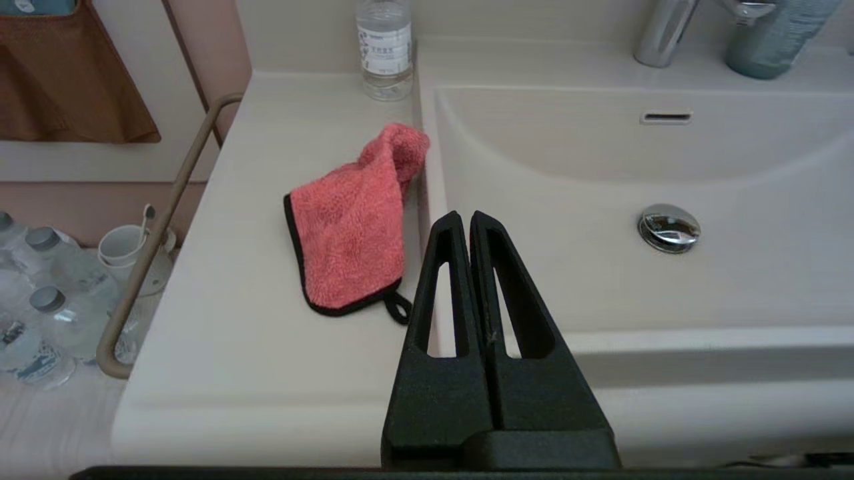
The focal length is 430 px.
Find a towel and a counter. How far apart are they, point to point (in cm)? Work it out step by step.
Towel: pixel (349, 223), depth ≈ 34.8 cm
Counter: pixel (233, 333), depth ≈ 34.6 cm
Offset across the image ≈ 12.9 cm
Depth offset = 34.8 - 34.6 = 0.2 cm
Straight-line distance = √(offset across the image² + depth offset²) = √(12.9² + 0.2²) = 12.9 cm
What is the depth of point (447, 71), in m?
0.539
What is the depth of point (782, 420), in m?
0.322
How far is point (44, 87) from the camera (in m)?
0.589
